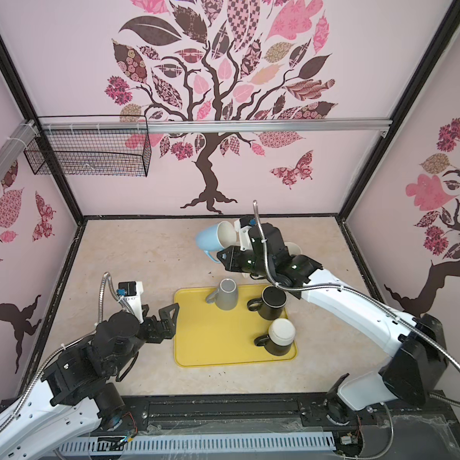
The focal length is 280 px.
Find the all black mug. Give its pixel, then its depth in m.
(271, 305), 0.857 m
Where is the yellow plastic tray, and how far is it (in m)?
(206, 333), 0.913 m
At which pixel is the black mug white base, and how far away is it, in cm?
(281, 334), 79.2 cm
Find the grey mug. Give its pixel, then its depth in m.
(225, 297), 0.925 m
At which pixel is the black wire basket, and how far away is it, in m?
(82, 142), 0.961 m
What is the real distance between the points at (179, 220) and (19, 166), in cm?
60.8
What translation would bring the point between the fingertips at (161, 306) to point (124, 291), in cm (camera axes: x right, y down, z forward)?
-6.4, -5.7, -11.1
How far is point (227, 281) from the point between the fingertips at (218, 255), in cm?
14.7
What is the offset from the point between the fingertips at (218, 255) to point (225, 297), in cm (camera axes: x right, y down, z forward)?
3.2, 14.6, 13.1
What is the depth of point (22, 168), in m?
0.86
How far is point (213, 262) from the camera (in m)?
1.08
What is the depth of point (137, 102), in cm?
90.1
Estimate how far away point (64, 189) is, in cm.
110.5
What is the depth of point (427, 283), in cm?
83.6
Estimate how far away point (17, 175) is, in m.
0.86
